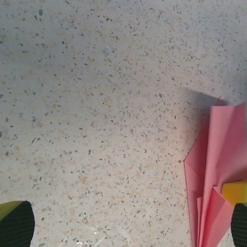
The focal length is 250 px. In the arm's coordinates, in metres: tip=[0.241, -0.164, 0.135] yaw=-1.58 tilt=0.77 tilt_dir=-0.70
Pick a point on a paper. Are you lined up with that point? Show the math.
Paper: pixel (220, 156)
Spot straight below the gripper: (51, 178)
Gap right in the image ≈ 0.183 m
Gap up in the image ≈ 0.016 m
Image right, in the arm's axes = (cos(yaw), sin(yaw)) = (cos(-1.58), sin(-1.58)) = (-0.009, -1.000)
Image up, in the arm's axes = (-sin(yaw), cos(yaw)) = (1.000, -0.009)
Move = gap right × image right + gap up × image up = 0.183 × (-0.009, -1.000) + 0.016 × (1.000, -0.009) = (0.014, -0.183) m
New position = tip + move = (0.241, -0.164) + (0.014, -0.183) = (0.255, -0.347) m
Length of the move = √(0.014² + (-0.183)²) = 0.184 m
Lined up (within 0.02 m)? 0.184 ≥ 0.02, so no
